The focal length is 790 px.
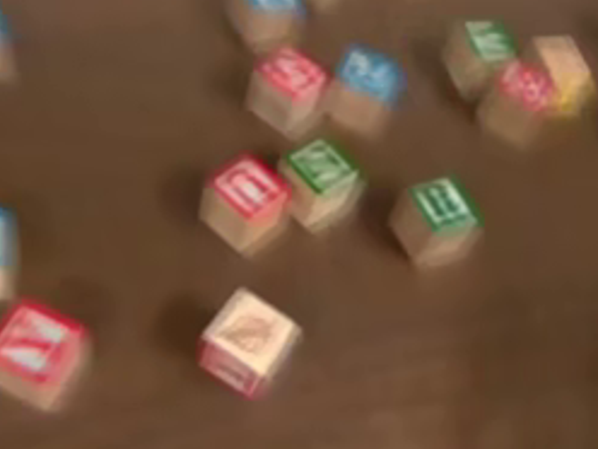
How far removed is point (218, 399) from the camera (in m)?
0.35

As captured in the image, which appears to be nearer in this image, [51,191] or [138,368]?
[138,368]

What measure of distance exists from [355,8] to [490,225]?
0.582 feet

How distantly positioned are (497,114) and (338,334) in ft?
0.59

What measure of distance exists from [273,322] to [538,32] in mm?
319

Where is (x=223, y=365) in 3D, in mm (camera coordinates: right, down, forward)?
(-34, 62, 346)

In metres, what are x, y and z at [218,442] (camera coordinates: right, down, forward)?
(-0.036, 0.096, 0.342)

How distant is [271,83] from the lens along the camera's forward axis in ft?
1.40

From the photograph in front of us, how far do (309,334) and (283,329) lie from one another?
3.8 cm

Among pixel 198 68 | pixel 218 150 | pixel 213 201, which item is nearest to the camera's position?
pixel 213 201

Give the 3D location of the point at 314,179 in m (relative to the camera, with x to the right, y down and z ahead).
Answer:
(0.008, -0.022, 0.394)

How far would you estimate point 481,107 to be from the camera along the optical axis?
18.92 inches

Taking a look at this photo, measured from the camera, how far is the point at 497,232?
43.9 centimetres

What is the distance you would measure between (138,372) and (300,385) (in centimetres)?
7.4

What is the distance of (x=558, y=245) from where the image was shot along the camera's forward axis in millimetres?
443

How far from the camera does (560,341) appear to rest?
0.41 m

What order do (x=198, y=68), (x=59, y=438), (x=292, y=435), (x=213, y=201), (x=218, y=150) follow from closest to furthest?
(x=59, y=438) < (x=292, y=435) < (x=213, y=201) < (x=218, y=150) < (x=198, y=68)

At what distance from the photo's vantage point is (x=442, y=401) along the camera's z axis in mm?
375

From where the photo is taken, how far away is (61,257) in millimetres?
376

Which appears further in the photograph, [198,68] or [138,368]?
[198,68]

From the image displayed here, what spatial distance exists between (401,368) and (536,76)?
0.671ft

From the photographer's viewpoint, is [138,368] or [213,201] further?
[213,201]

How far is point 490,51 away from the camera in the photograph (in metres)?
0.48
